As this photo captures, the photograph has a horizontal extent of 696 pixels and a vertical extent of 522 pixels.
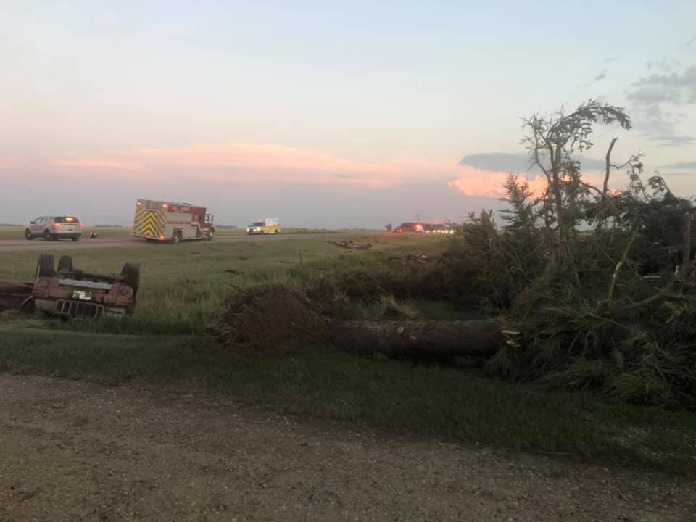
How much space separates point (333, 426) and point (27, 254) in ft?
70.7

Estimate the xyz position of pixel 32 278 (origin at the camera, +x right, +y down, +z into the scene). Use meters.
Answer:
(-8.88, 0.48, 13.88)

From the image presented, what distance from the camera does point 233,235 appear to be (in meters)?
52.9

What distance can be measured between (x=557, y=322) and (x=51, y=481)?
17.5 feet

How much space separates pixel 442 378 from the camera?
230 inches

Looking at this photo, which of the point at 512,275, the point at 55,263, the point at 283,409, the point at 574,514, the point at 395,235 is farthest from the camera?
the point at 395,235

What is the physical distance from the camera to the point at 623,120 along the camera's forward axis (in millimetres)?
7148

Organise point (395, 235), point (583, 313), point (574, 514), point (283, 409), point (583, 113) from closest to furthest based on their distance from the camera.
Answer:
point (574, 514), point (283, 409), point (583, 313), point (583, 113), point (395, 235)

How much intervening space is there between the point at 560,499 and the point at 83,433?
3.76m

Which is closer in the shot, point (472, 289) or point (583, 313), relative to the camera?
point (583, 313)

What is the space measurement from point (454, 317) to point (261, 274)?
24.9 feet

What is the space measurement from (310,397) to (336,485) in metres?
1.73

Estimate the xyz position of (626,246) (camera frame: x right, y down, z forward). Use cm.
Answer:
(385, -20, 680)

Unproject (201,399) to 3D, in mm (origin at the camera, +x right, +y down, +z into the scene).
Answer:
(-1527, 1437, 5125)

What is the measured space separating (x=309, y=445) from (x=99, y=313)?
686 centimetres

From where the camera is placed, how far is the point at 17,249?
76.1ft

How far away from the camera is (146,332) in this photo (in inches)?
340

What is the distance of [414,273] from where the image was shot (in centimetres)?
1264

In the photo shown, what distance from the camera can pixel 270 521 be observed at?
2.95 metres

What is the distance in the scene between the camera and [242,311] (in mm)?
6605

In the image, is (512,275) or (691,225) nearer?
(691,225)

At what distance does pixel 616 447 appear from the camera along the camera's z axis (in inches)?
157
